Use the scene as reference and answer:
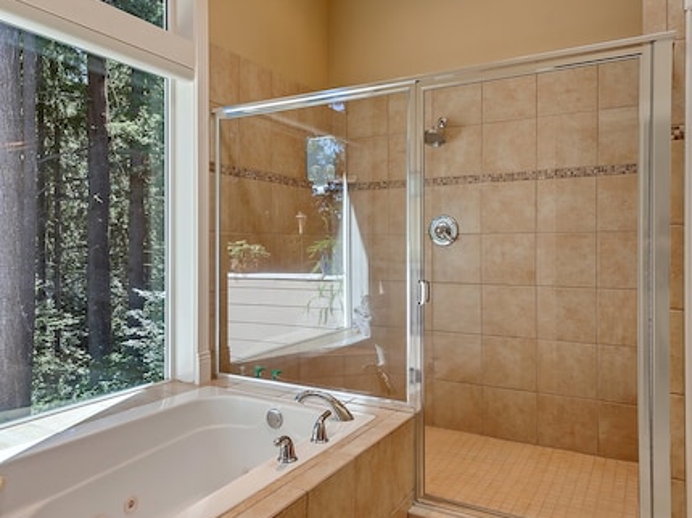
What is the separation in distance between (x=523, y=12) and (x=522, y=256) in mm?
1289

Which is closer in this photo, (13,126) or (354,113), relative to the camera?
(13,126)

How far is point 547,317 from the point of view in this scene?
9.19ft

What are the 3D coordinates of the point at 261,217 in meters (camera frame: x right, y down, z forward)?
(-0.43, -0.21, 2.77)

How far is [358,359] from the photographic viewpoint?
2.69 meters

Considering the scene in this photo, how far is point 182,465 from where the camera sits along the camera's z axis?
2102 millimetres

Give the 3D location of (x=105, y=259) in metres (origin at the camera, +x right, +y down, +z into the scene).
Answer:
(-0.99, 0.00, 2.24)

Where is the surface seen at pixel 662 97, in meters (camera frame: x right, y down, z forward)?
(1.03, -0.53, 1.88)

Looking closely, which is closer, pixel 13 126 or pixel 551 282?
pixel 13 126

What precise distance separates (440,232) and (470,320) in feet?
1.65

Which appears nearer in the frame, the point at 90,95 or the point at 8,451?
the point at 8,451

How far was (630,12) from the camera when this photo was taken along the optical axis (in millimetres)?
2729

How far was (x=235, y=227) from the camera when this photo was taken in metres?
2.71

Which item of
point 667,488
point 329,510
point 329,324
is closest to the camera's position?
point 329,510

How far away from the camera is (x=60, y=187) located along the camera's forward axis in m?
2.05

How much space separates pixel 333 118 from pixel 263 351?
3.88 ft

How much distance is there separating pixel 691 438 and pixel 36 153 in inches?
99.5

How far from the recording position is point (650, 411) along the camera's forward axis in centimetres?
196

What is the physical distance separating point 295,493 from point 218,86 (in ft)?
6.23

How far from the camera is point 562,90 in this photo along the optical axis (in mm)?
2447

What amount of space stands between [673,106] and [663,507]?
1.35 metres

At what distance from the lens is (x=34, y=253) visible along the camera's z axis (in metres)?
1.96

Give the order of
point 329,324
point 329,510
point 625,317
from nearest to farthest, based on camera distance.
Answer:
point 329,510 < point 625,317 < point 329,324
